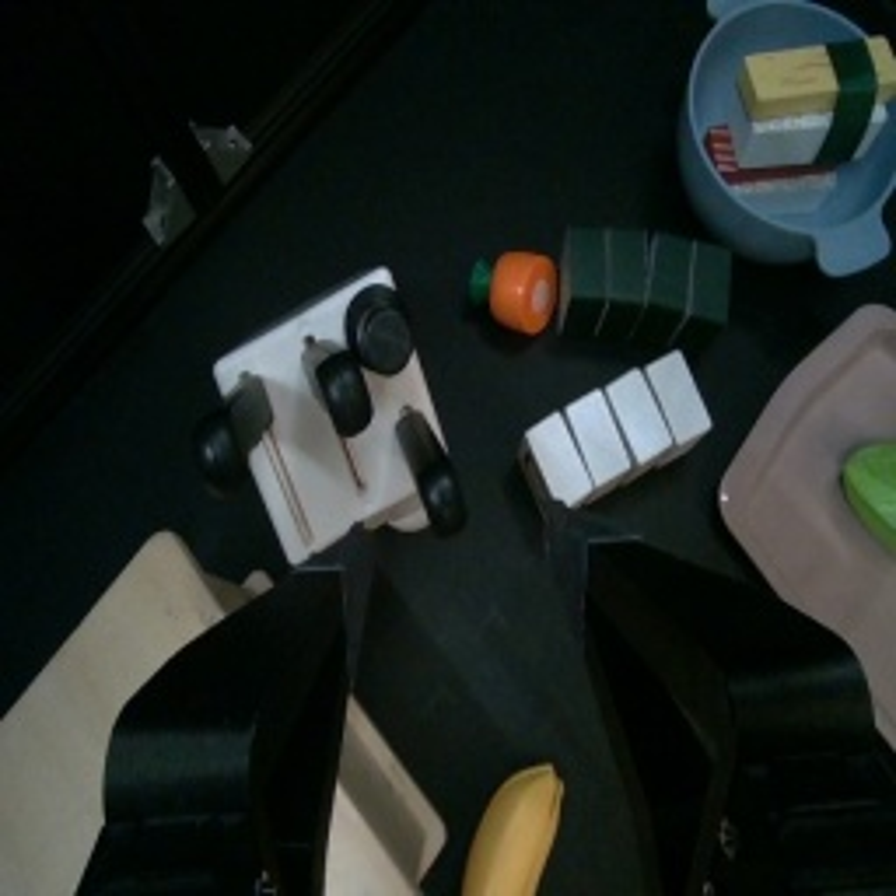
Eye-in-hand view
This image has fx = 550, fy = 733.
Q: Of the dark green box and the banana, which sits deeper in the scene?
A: dark green box
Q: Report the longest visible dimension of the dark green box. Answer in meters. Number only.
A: 0.089
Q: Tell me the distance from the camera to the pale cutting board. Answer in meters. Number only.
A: 0.189
